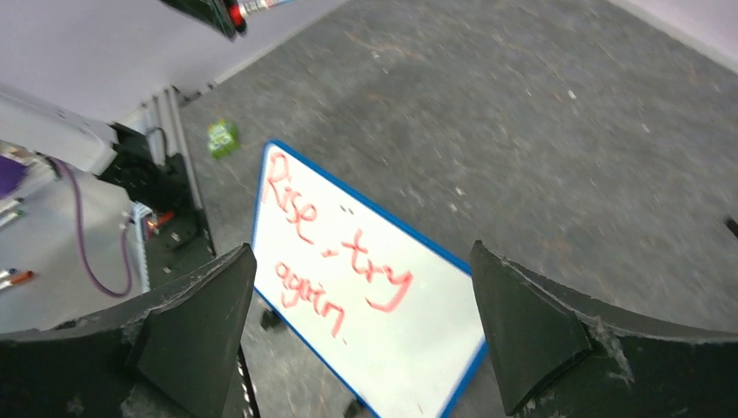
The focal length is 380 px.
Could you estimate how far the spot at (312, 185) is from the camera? 37.7 cm.
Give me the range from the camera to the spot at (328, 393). 43.2 cm.
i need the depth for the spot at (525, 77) 53.8 cm.
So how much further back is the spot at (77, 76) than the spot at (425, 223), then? 23.7 cm.
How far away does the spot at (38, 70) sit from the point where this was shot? 69.0 cm.
